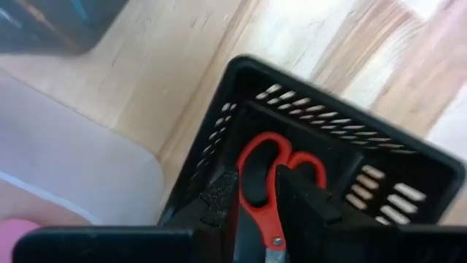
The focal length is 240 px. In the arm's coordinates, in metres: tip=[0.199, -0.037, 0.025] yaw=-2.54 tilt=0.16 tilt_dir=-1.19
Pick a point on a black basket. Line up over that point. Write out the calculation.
Black basket: pixel (395, 177)
Spot straight below the gripper: (250, 153)
Gap right in the image ~ 0.074 m
Gap up in the image ~ -0.007 m
Image right, in the arm's axes = (cos(yaw), sin(yaw)) = (cos(-2.54), sin(-2.54)) = (-0.824, -0.566)
Image up, in the arm's axes = (-sin(yaw), cos(yaw)) = (0.566, -0.824)
Move = gap right * image right + gap up * image up = 0.074 * (-0.824, -0.566) + (-0.007) * (0.566, -0.824) = (-0.065, -0.036) m
Target = tip + move = (0.199, -0.037) + (-0.065, -0.036) = (0.134, -0.073) m
Distance to move = sqrt((-0.065)**2 + (-0.036)**2) = 0.074 m
Already lined up (within 0.02 m)? 0.074 >= 0.02, so no
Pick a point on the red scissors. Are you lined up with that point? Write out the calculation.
Red scissors: pixel (268, 149)
Spot straight below the gripper: (250, 153)
Gap right in the image ~ 0.011 m
Gap up in the image ~ 0.002 m
Image right, in the arm's axes = (cos(yaw), sin(yaw)) = (cos(-2.54), sin(-2.54)) = (-0.824, -0.566)
Image up, in the arm's axes = (-sin(yaw), cos(yaw)) = (0.566, -0.824)
Move = gap right * image right + gap up * image up = 0.011 * (-0.824, -0.566) + 0.002 * (0.566, -0.824) = (-0.008, -0.008) m
Target = tip + move = (0.199, -0.037) + (-0.008, -0.008) = (0.191, -0.045) m
Distance to move = sqrt((-0.008)**2 + (-0.008)**2) = 0.011 m
Lined up (within 0.02 m)? 0.011 < 0.02, so yes
